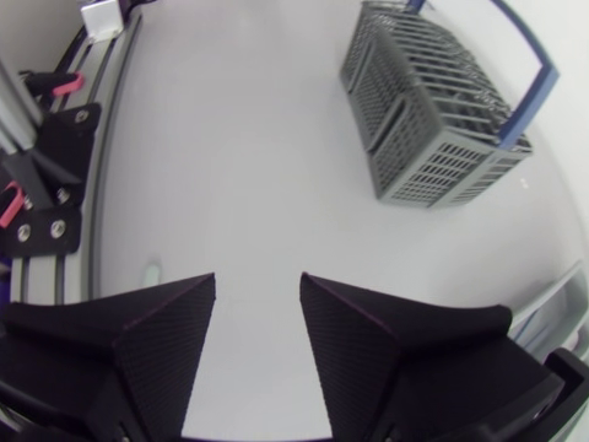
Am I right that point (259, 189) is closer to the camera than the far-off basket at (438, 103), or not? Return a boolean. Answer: False
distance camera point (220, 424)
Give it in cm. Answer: 17.1 cm.
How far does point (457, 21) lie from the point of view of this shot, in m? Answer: 0.620 m.
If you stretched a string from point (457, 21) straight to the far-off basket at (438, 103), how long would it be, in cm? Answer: 82.8 cm.
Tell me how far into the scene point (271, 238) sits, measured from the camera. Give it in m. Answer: 0.242 m.
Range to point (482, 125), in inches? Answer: 7.2 in.
